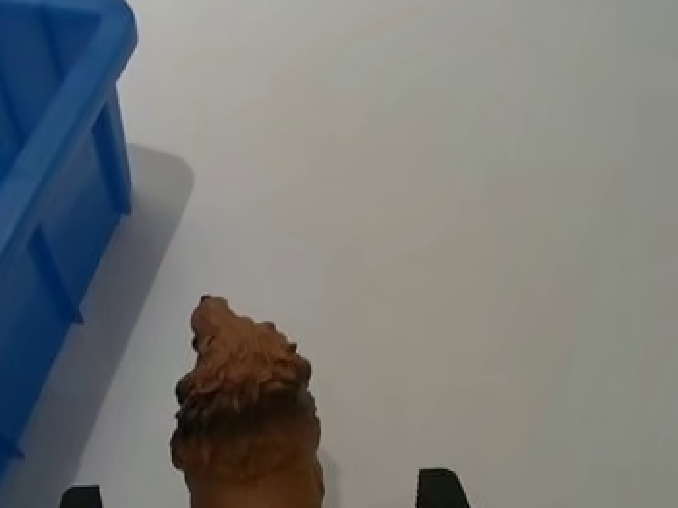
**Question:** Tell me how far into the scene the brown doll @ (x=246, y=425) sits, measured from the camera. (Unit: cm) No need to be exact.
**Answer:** 15 cm

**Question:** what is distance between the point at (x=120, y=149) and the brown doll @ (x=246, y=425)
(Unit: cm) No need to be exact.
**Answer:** 12 cm

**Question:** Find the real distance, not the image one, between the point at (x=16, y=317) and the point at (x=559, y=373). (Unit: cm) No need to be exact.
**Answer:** 16 cm

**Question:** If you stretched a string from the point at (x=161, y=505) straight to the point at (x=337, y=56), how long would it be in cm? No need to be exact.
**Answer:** 20 cm

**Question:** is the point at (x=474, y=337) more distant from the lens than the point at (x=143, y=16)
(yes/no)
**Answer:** No

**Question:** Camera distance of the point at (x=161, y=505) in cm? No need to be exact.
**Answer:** 20 cm

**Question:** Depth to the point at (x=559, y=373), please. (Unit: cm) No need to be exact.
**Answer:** 24 cm

